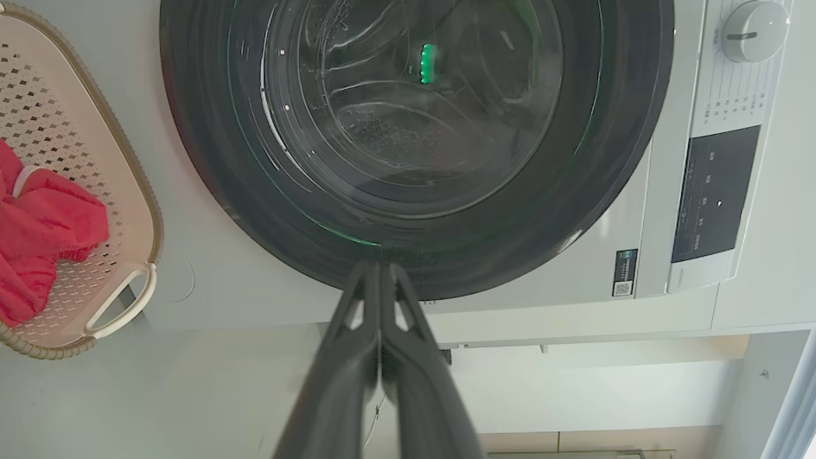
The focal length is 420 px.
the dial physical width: 5.5cm
